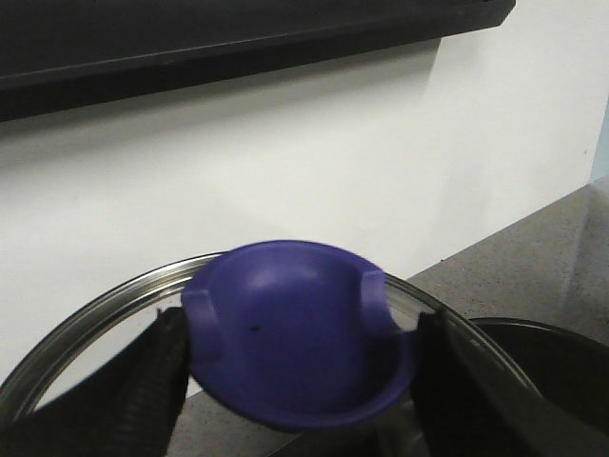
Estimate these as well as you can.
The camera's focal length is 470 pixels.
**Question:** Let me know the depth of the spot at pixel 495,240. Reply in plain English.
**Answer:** The scene depth at the spot at pixel 495,240 is 0.658m.

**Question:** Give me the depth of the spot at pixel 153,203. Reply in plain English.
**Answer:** The spot at pixel 153,203 is at a depth of 0.362m.

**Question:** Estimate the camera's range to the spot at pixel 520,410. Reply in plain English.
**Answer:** Looking through the camera, the spot at pixel 520,410 is about 0.073m away.

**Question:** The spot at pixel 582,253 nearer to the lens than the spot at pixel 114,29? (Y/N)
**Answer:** N

